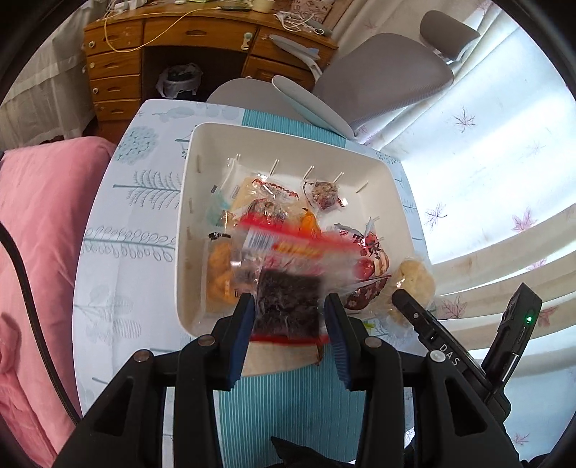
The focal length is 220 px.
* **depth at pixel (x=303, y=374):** 260 millimetres
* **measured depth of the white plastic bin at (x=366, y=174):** 372 millimetres
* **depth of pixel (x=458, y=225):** 394 millimetres
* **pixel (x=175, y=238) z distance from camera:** 267 millimetres
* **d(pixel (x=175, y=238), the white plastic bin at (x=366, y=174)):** 331 millimetres
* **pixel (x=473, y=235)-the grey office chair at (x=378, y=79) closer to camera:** pixel (x=473, y=235)
